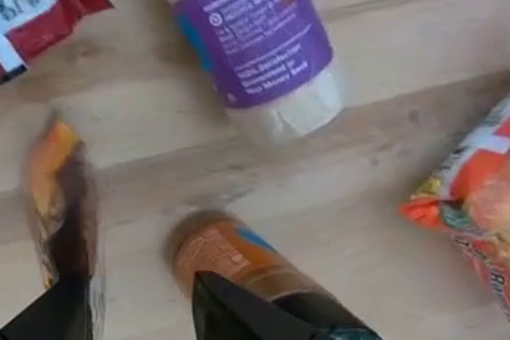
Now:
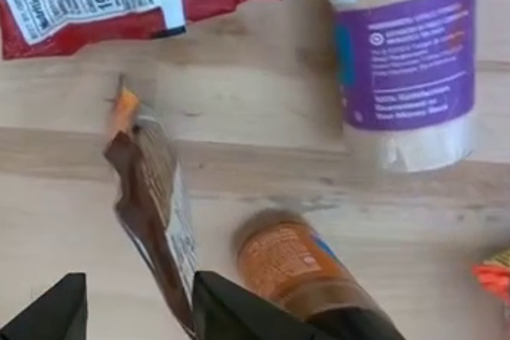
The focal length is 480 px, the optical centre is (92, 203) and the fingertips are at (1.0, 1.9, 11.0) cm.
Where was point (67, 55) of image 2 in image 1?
out of view
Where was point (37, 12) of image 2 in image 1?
out of view
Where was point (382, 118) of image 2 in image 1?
[252, 93]
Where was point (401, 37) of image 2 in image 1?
[237, 10]
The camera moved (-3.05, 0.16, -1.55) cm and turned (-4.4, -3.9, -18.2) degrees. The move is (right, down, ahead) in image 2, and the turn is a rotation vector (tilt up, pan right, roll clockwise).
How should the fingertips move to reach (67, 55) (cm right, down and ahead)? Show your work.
Match in image 1: out of view, so can't triangulate
Depth by eye ≈ 20.6 cm
Right of the camera = (x - centre x) × depth / focal length = (67 - 92) × 20.6 / 480 = -1.1 cm
Down from the camera = (y - centre y) × depth / focal length = (55 - 203) × 20.6 / 480 = -6.4 cm
Offset = (right, down, depth) - fingertips = (-1.1, -6.4, 20.6) - (1.0, 1.9, 11.0) = (-2.1, -8.3, 9.6) cm
Between the fingers? no
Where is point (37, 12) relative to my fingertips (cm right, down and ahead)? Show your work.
Match in image 1: out of view, so can't triangulate
Depth by eye ≈ 18.7 cm
Right of the camera = (x - centre x) × depth / focal length = (37 - 92) × 18.7 / 480 = -2.1 cm
Down from the camera = (y - centre y) × depth / focal length = (12 - 203) × 18.7 / 480 = -7.4 cm
Offset = (right, down, depth) - fingertips = (-2.1, -7.4, 18.7) - (1.0, 1.9, 11.0) = (-3.1, -9.3, 7.7) cm
Between the fingers? no
